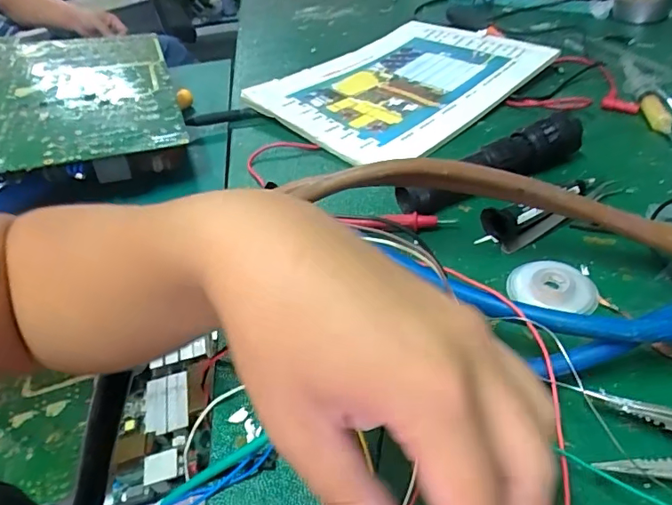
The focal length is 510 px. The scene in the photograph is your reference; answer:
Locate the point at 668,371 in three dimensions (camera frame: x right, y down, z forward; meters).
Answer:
(0.179, 0.064, 0.274)

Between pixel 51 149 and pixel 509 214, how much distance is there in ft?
1.24

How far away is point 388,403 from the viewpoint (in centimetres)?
14.0

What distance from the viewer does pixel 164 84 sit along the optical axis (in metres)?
0.56

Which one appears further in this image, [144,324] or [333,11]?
[333,11]

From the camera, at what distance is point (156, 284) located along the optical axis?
21.1 centimetres

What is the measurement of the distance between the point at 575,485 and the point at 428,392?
0.487ft

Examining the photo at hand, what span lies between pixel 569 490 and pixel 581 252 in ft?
0.57

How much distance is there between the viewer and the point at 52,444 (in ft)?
2.87

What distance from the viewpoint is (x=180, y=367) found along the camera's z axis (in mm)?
961

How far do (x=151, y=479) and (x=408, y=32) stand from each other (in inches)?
30.29

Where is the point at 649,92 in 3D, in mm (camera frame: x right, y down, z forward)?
(304, -156, 492)

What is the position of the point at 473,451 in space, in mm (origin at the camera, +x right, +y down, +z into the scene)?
(36, 53, 134)

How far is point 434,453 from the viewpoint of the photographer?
0.450 ft

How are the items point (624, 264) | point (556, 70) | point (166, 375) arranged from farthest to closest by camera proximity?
point (166, 375) → point (556, 70) → point (624, 264)

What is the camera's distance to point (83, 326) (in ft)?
0.84

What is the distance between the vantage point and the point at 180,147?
0.45 meters

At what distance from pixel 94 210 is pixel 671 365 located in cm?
32.5

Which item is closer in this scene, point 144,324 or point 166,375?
point 144,324

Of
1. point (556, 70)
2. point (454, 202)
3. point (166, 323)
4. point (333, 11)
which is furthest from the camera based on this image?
point (333, 11)

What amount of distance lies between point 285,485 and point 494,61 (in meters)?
0.50

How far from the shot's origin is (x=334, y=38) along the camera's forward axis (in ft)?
2.48

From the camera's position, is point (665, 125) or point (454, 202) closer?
point (454, 202)
